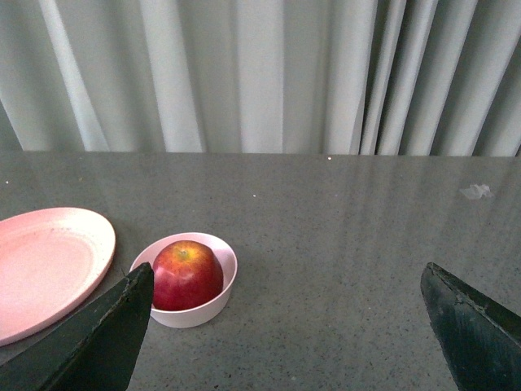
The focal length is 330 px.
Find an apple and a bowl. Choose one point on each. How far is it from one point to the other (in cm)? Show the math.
Apple: pixel (187, 269), depth ~ 32.6 cm
Bowl: pixel (194, 317), depth ~ 32.7 cm
Offset in the image plane ~ 4.9 cm
Depth offset = 32.7 - 32.6 = 0.1 cm
Distance = sqrt(offset in the image plane**2 + depth offset**2) = sqrt(4.9**2 + 0.1**2) = 4.9 cm
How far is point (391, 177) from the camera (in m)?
0.635
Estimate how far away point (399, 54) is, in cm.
58.8
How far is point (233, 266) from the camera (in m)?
0.379
